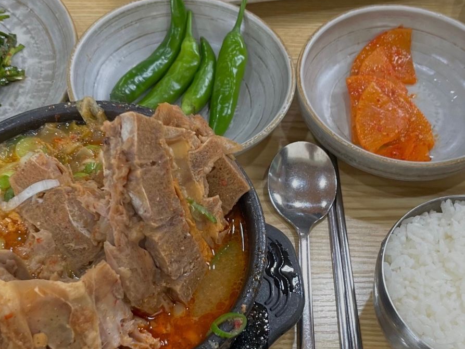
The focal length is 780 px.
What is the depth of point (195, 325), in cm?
35.2
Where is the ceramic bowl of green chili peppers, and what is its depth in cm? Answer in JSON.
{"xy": [189, 64], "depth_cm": 50.4}
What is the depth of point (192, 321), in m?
0.353
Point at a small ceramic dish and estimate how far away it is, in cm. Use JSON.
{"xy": [208, 23], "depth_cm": 52.0}
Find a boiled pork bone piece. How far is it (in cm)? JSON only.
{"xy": [35, 332], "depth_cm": 31.2}
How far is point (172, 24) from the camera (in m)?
0.515
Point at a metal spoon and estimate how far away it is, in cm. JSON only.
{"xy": [302, 211], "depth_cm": 44.5}
